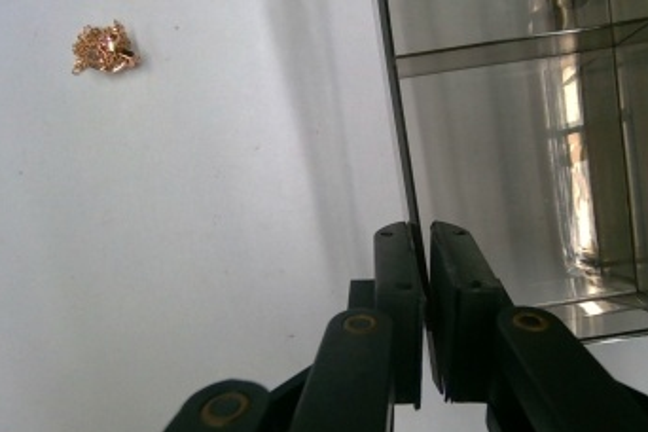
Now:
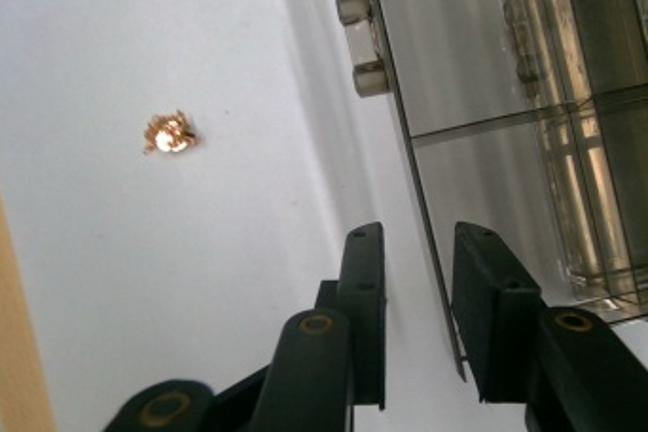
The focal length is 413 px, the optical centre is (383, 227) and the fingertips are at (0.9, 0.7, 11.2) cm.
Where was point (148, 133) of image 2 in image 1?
[78, 48]
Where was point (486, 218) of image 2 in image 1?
[491, 184]
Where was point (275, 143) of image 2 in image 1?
[235, 71]
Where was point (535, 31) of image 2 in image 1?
out of view
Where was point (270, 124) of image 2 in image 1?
[229, 46]
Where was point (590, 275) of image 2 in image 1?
[601, 263]
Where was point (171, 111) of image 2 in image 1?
[107, 22]
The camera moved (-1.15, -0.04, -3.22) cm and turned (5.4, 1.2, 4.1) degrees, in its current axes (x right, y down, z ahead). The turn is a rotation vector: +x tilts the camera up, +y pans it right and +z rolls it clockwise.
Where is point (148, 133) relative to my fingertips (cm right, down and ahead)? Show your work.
Match in image 1: (78, 48)
Lens distortion: small
Corrected for the turn = (78, 48) rotated by (-5.4, -1.2, -4.1) degrees = (64, 112)
Disparity in x = 64 - 148 = -84 px
Pixels from centre = 64 - 383 = -319 px
Depth = (focal length · move right - pixels from centre · move ahead) / disparity = (413 · (-1.15) - (-319) · (-3.22)) / (-84) = (-474.95 - 1027.18) / (-84) = -1502.13 / (-84) = 17.9 cm
Right of the camera = (x - centre x) · depth / focal length = (148 - 383) · 17.9 / 413 = -10.2 cm
Down from the camera = (y - centre y) · depth / focal length = (133 - 227) · 17.9 / 413 = -4.1 cm
Offset = (right, down, depth) - fingertips = (-10.2, -4.1, 17.9) - (0.9, 0.7, 11.2) = (-11.1, -4.8, 6.7) cm
Between the fingers? no
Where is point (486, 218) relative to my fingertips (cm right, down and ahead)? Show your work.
Match in image 1: (491, 184)
Lens distortion: small
Corrected for the turn = (491, 184) rotated by (-5.4, -1.2, -4.1) degrees = (479, 216)
Disparity in x = 479 - 486 = -7 px, too small to triangulate
Depth by eye ≈ 19.0 cm
Right of the camera = (x - centre x) · depth / focal length = (486 - 383) · 19.0 / 413 = 4.7 cm
Down from the camera = (y - centre y) · depth / focal length = (218 - 227) · 19.0 / 413 = -0.4 cm
Offset = (right, down, depth) - fingertips = (4.7, -0.4, 19.0) - (0.9, 0.7, 11.2) = (3.8, -1.1, 7.8) cm
Between the fingers? no
